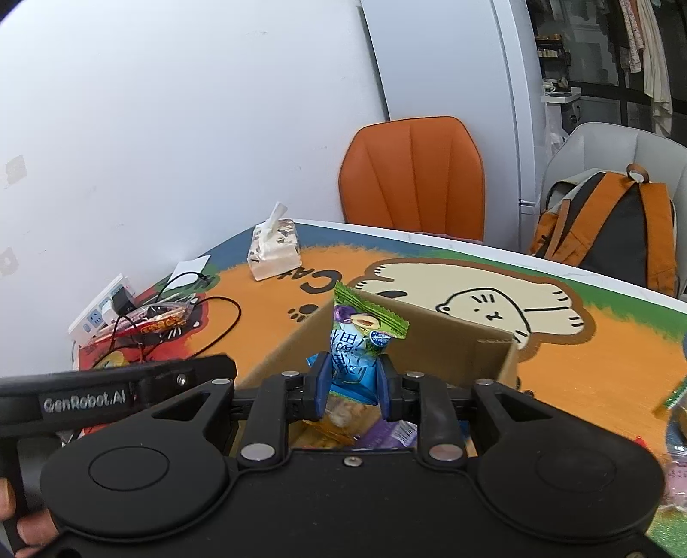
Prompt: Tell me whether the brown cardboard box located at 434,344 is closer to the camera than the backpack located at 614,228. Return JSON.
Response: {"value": true}

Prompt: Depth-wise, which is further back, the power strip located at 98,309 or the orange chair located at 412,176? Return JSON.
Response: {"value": "orange chair"}

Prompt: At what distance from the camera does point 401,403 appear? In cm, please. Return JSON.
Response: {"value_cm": 9.2}

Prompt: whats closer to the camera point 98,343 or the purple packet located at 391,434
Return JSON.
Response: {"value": "purple packet located at 391,434"}

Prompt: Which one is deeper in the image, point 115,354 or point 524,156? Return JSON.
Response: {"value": "point 524,156"}

